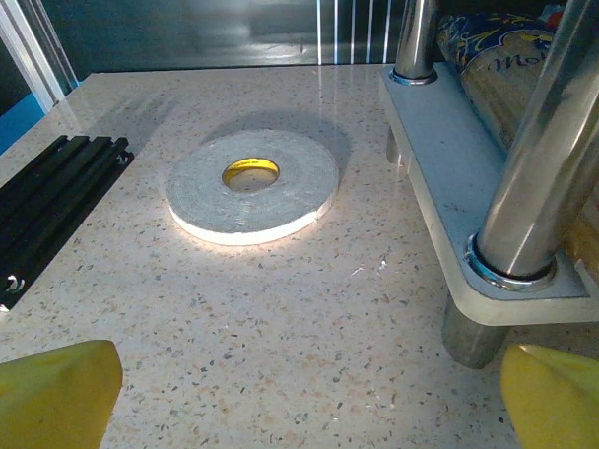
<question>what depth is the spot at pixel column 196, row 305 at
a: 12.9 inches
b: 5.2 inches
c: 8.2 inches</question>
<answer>c</answer>
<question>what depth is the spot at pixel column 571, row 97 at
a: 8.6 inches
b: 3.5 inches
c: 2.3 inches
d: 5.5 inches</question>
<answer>b</answer>
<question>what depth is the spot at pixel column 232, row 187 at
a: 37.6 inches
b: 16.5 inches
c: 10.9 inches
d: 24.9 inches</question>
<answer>c</answer>
